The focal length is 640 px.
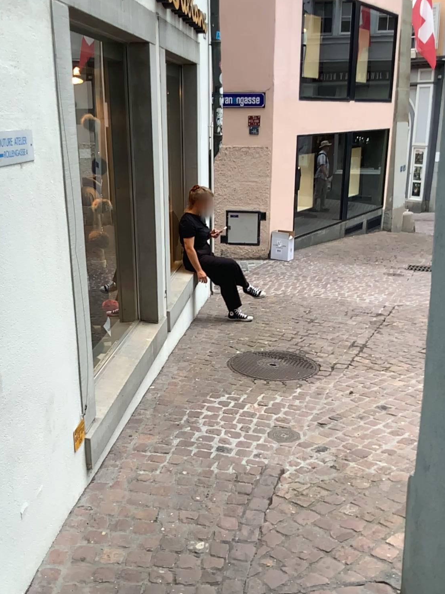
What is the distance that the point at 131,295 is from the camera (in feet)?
15.2

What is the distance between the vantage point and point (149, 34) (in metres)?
4.16

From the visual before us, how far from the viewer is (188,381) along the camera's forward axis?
4593mm

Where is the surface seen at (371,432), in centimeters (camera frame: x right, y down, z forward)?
(87, 79, 370)

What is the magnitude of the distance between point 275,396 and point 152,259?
133cm

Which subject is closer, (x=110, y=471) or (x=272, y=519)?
(x=272, y=519)

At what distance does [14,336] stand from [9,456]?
1.35 ft

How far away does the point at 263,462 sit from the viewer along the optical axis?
3387mm

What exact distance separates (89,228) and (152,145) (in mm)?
751

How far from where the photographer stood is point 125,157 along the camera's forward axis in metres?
4.35

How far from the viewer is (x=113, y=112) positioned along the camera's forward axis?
425cm

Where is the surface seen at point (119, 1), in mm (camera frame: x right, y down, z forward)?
(-547, -1570, 3443)

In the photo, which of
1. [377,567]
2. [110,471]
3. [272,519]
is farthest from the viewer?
[110,471]

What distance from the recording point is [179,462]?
3.38 m

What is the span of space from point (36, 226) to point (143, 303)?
2281 mm

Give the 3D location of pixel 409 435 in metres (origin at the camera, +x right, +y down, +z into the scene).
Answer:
(1.07, 0.79, 3.62)

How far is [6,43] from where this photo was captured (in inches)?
83.0

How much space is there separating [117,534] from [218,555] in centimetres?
46

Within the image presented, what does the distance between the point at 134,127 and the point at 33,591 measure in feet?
9.83

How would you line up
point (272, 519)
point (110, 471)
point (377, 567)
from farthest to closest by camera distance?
point (110, 471) → point (272, 519) → point (377, 567)

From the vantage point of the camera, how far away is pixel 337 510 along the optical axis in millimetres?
2885

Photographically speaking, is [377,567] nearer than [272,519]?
Yes

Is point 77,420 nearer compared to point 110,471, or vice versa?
point 77,420
